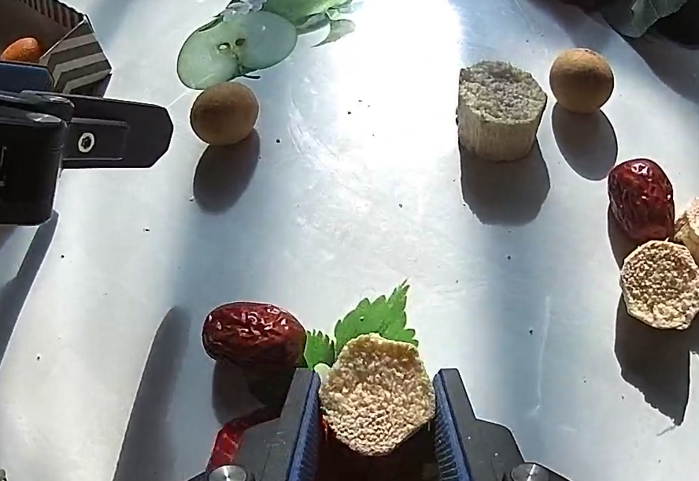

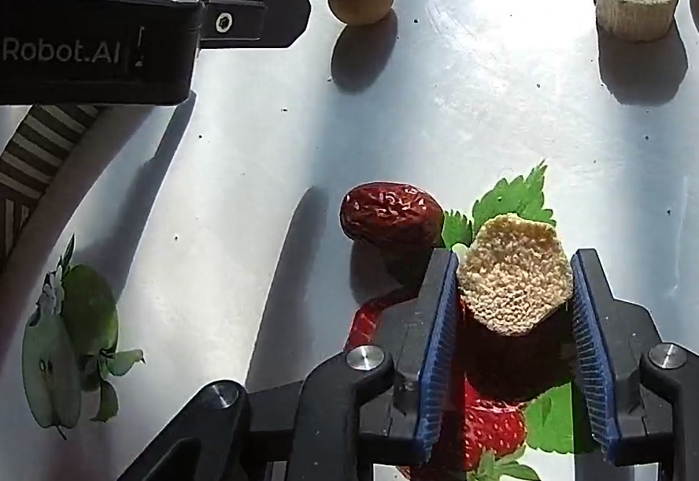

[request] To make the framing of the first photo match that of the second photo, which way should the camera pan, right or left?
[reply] left
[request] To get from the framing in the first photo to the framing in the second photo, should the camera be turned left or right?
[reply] left
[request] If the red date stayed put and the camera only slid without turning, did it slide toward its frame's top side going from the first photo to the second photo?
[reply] no
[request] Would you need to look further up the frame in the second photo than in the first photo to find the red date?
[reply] yes
